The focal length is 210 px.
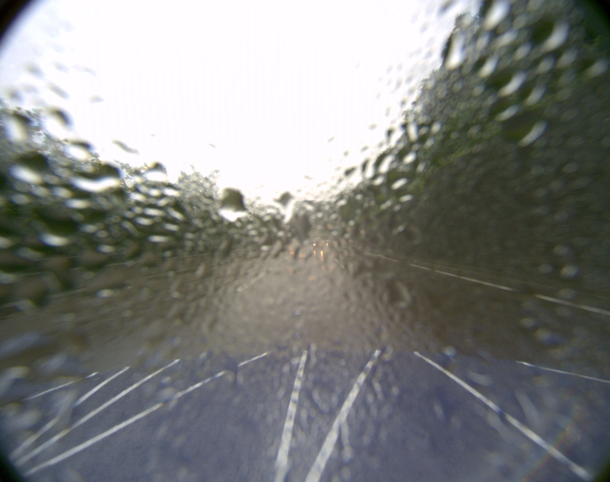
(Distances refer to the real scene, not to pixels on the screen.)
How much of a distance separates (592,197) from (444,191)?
25.6 ft

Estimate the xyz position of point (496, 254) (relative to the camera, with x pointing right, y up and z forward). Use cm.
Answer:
(750, -45, 846)

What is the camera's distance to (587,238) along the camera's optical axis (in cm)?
579

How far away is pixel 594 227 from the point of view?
5711 mm

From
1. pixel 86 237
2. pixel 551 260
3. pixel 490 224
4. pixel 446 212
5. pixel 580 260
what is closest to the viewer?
pixel 580 260

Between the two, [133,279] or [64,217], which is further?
[64,217]

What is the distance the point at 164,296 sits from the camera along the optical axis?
694 cm

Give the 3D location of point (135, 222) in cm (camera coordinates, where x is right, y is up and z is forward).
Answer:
(-1433, 174, 1802)

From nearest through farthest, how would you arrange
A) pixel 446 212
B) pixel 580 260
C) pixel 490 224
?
1. pixel 580 260
2. pixel 490 224
3. pixel 446 212

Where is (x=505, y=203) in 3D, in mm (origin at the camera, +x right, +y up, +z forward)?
(8106, 1632, 8699)

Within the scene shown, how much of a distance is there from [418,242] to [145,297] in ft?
51.7

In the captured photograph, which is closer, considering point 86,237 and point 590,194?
point 590,194

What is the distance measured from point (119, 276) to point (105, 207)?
39.3 feet

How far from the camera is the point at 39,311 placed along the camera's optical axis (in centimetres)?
579

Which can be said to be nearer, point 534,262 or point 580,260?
point 580,260

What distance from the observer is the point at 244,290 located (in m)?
7.41

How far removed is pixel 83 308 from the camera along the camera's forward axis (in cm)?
590

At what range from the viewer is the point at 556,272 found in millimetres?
6291

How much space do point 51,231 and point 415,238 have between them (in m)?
23.4

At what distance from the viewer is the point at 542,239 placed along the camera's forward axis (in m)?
6.96

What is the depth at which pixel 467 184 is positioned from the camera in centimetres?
1137

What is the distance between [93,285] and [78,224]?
970 cm

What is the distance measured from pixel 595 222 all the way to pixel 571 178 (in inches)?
66.5
